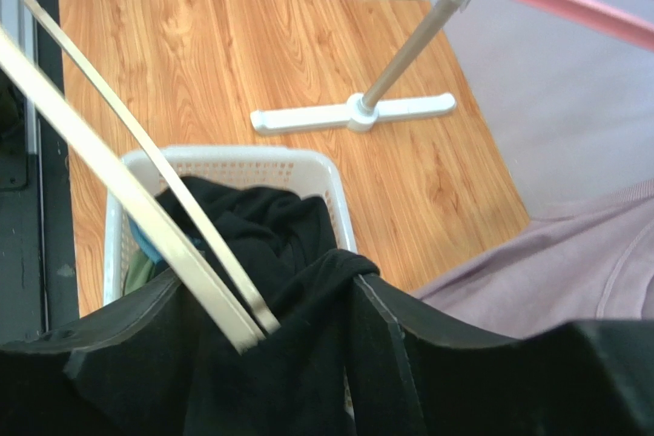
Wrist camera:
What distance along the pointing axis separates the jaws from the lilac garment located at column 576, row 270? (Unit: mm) 86 mm
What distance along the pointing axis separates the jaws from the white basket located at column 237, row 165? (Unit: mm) 258 mm
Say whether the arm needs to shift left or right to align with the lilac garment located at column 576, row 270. right
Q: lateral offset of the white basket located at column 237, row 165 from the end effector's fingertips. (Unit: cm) 4.0 cm left
